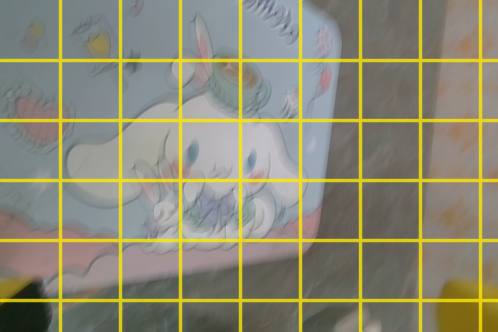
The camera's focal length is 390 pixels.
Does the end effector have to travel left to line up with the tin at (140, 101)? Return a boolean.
true

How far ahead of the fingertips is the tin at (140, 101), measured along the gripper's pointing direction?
Around 0.055 m to go.

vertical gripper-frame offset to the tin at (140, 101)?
The tin at (140, 101) is 0.030 m up.

